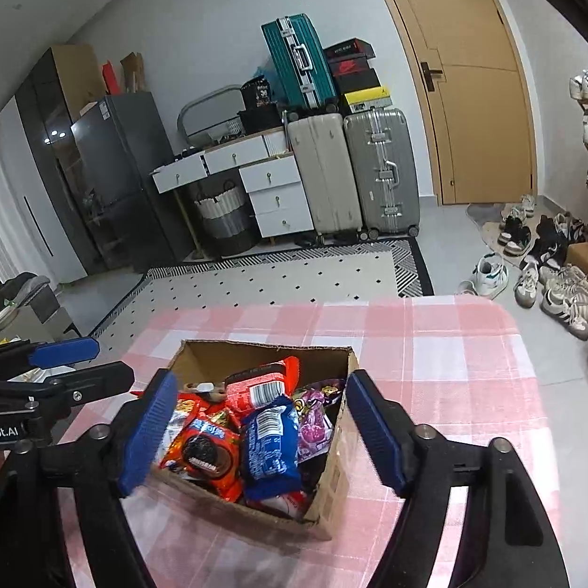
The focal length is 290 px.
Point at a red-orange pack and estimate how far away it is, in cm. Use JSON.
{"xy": [252, 388], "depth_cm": 26.4}
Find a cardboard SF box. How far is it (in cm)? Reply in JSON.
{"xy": [200, 361], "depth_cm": 37.3}
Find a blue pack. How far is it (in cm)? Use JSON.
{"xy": [270, 471], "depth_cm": 18.8}
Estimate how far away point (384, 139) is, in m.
1.53
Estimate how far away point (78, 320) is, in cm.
232.8
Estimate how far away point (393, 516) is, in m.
0.21
